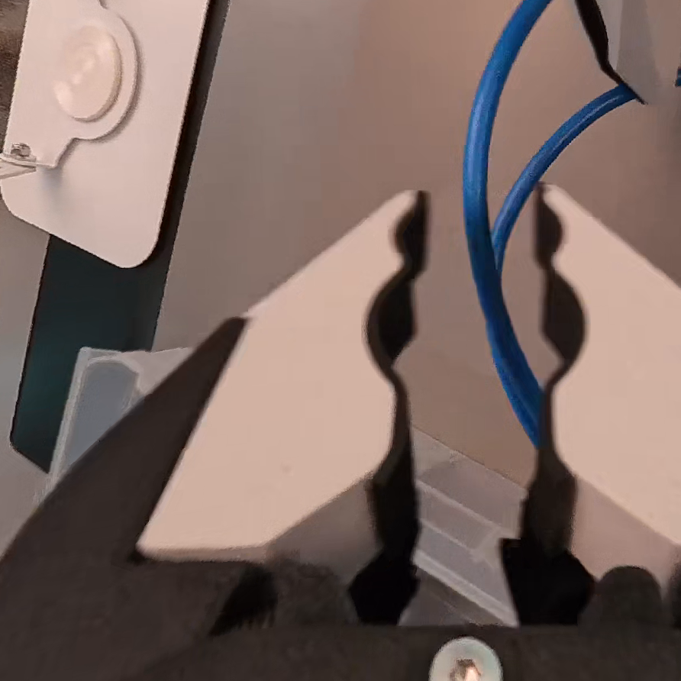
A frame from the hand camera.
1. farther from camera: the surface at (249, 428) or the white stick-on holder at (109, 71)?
The white stick-on holder at (109, 71) is the more distant one.
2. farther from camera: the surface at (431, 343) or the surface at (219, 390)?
The surface at (431, 343) is the more distant one.
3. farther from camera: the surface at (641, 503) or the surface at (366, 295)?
The surface at (366, 295) is the more distant one.
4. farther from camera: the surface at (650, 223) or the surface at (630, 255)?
The surface at (650, 223) is the more distant one.
